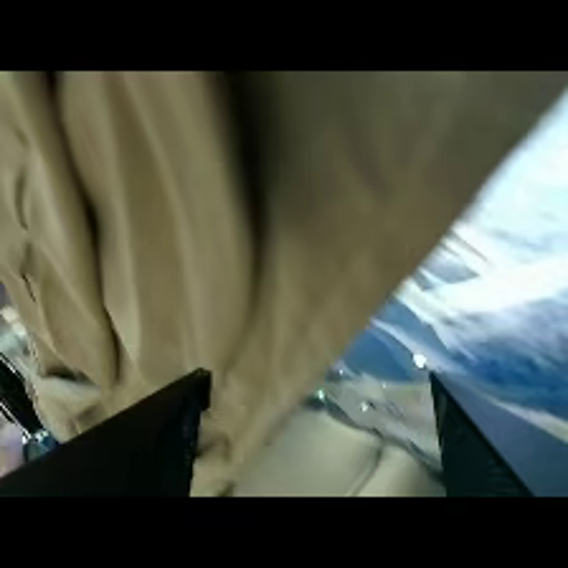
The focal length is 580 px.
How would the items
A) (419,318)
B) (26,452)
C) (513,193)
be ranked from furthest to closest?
(26,452), (419,318), (513,193)

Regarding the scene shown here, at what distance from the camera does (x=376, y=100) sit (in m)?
0.139

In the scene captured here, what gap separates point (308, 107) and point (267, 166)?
0.028m

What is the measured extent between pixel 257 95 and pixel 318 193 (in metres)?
0.033

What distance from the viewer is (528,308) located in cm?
15.0

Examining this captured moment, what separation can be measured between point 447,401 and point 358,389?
8.7 centimetres

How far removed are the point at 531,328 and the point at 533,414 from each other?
0.114 feet

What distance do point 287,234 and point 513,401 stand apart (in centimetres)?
8.8

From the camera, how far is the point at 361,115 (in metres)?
0.144

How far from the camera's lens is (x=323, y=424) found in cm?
27.4

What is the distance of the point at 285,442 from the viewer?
315 mm

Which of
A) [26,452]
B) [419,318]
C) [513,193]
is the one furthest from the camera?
[26,452]

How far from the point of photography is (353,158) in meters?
0.155

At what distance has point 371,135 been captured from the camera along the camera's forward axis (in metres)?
0.146

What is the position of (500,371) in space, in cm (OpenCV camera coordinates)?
(7.4, 1.7, 17.2)

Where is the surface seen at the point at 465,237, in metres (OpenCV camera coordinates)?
(0.055, -0.020, 0.148)

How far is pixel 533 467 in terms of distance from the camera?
0.354 feet

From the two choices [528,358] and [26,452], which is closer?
[528,358]

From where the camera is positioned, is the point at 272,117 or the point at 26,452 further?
the point at 26,452

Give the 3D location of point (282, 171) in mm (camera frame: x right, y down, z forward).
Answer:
(10, -43, 175)

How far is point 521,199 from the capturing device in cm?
13.0

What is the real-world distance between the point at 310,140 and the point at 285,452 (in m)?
0.205
